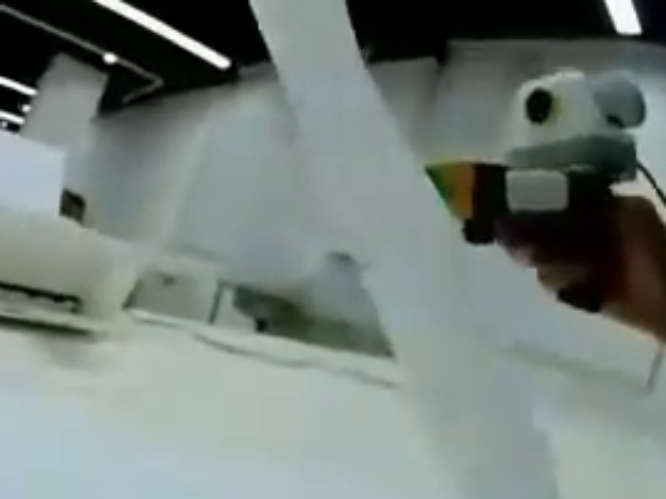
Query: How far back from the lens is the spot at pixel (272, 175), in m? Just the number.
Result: 3.95
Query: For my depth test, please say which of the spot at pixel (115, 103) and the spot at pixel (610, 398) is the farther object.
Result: spot at pixel (115, 103)
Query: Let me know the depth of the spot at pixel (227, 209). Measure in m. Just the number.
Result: 4.18
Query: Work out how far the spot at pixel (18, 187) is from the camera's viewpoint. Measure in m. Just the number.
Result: 0.88
